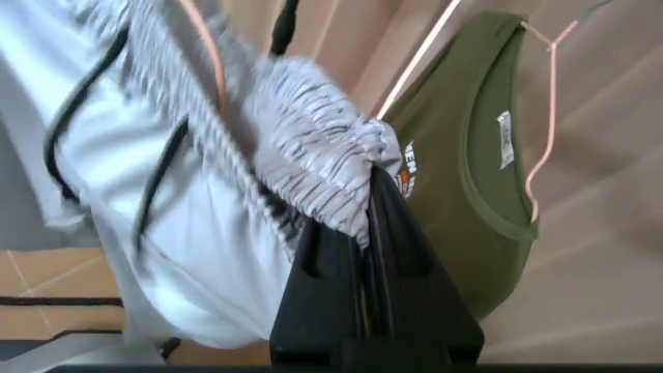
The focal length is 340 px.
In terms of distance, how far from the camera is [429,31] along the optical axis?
2.102 ft

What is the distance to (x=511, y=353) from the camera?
0.87 m

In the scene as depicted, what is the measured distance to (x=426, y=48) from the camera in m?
0.65

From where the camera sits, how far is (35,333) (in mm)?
868

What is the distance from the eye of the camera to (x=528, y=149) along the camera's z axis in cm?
55.5

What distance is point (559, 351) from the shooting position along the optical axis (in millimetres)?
755

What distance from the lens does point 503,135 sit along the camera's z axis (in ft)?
1.13

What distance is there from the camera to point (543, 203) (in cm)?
58.7
